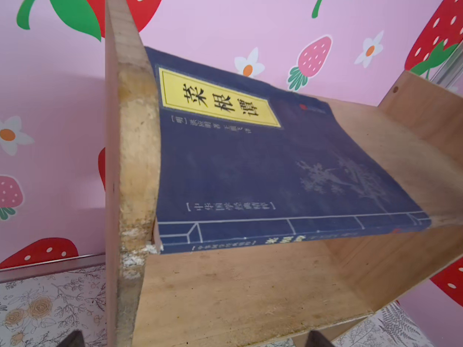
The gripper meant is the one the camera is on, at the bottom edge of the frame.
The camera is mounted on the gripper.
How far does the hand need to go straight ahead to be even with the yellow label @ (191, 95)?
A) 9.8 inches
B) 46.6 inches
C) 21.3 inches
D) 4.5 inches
D
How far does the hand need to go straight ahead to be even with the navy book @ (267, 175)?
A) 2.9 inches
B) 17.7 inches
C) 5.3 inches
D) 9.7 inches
A
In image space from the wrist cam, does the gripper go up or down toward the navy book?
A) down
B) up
B
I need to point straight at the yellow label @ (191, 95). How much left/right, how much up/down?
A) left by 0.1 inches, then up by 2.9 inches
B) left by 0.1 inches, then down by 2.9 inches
A
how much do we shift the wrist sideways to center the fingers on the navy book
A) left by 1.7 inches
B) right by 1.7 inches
B
